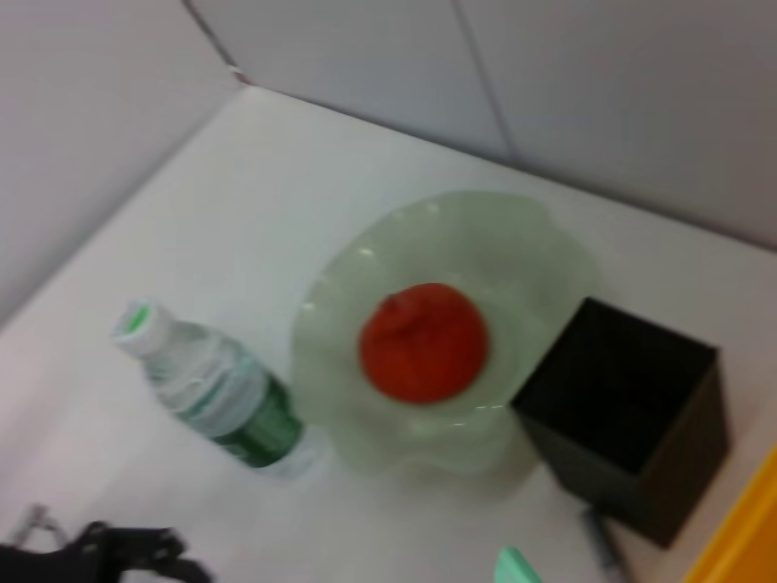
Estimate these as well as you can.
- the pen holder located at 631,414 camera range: 44.5 centimetres
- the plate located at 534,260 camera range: 50.5 centimetres
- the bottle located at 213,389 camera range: 44.6 centimetres
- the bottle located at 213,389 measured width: 6.0 centimetres
